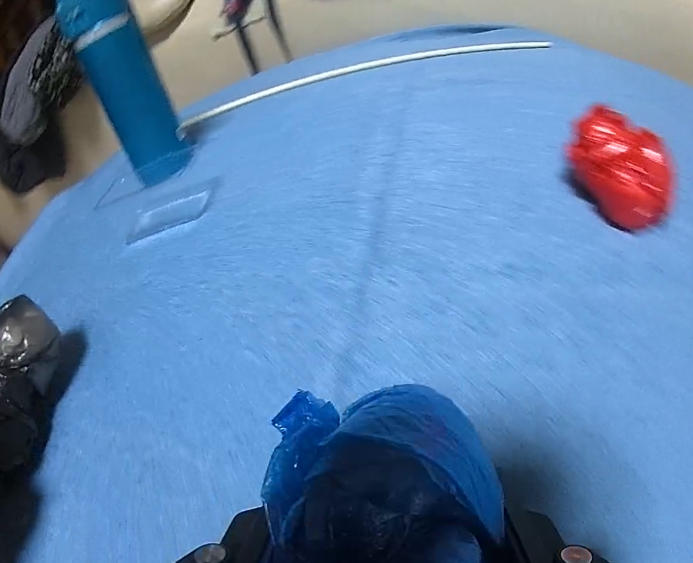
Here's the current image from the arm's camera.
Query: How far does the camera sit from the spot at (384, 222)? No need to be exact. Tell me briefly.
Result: 241 millimetres, roughly.
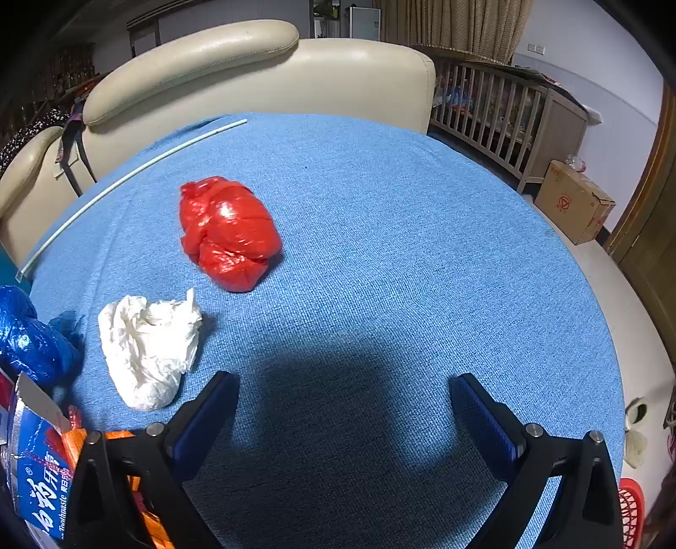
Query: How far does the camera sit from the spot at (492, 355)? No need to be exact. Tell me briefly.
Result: 123 millimetres, roughly.
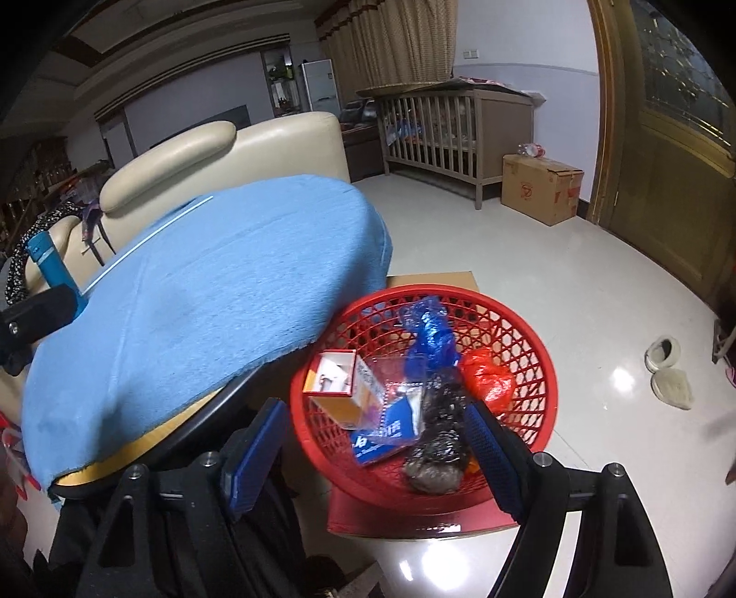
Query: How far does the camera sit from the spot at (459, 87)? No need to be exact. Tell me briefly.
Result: 1263 millimetres, roughly.
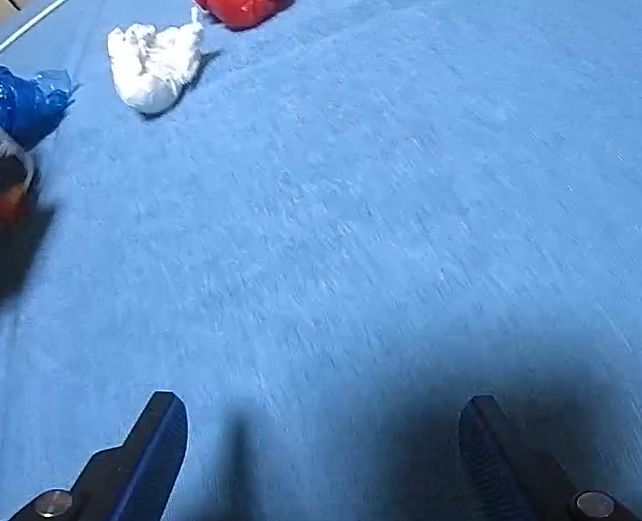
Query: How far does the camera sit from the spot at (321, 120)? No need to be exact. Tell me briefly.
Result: 222 millimetres, roughly.
